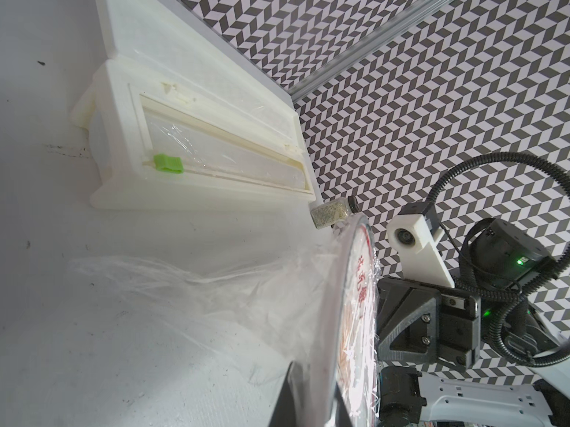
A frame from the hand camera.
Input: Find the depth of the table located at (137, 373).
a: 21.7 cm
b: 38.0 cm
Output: a
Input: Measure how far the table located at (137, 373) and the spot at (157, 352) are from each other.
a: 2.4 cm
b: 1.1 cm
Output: a
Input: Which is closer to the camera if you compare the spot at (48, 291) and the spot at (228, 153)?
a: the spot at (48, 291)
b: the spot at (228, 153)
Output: a
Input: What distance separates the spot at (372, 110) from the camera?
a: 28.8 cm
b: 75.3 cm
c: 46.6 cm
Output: b
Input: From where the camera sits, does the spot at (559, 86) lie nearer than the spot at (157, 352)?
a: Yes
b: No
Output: b
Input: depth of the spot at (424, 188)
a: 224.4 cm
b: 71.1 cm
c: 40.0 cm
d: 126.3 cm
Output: b
